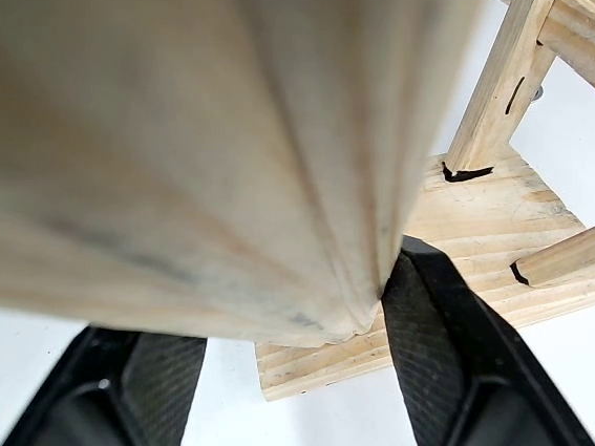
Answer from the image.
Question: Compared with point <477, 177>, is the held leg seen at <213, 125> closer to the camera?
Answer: yes

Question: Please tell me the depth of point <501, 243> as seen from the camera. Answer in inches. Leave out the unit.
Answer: 8.7

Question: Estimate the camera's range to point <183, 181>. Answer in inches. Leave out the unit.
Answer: 2.4

